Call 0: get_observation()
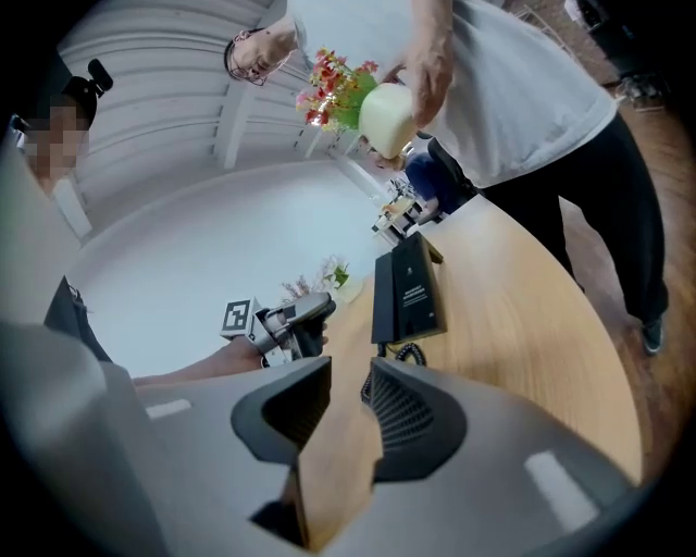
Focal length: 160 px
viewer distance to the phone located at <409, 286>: 10 inches
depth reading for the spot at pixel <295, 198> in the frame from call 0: 88 inches
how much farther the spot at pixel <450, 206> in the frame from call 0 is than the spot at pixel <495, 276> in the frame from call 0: 32 inches
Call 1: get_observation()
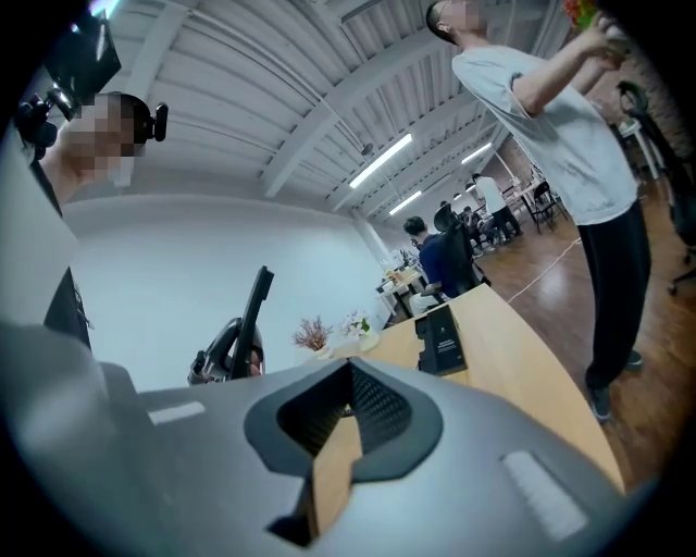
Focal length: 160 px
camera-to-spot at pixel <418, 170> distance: 154 inches
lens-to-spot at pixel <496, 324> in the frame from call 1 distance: 13 inches
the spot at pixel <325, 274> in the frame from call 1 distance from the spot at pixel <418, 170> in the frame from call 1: 156 inches
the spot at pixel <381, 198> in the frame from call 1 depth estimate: 179 inches
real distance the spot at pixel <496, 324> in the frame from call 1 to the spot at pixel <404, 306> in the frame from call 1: 80 inches
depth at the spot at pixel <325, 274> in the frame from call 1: 97 inches
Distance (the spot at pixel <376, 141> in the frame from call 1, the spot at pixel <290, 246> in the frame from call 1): 97 inches
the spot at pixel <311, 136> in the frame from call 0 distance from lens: 97 inches
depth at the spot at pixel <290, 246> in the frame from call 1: 84 inches
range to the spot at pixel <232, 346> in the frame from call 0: 9 inches
